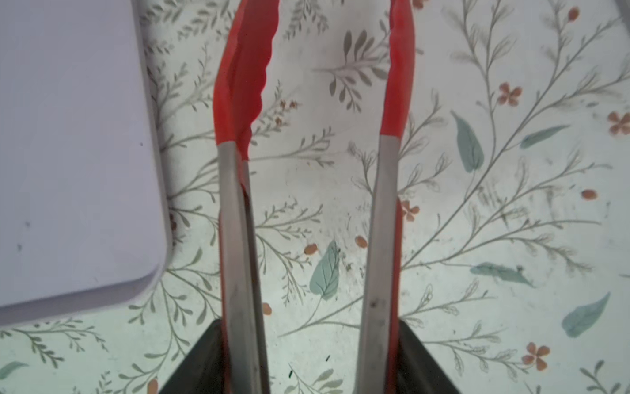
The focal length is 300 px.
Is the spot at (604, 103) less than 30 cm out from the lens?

yes

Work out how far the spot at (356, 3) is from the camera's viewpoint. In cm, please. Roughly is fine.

18

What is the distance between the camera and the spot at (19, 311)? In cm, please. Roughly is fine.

19

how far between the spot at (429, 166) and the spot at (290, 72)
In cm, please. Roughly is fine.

10

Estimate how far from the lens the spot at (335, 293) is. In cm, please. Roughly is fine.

18

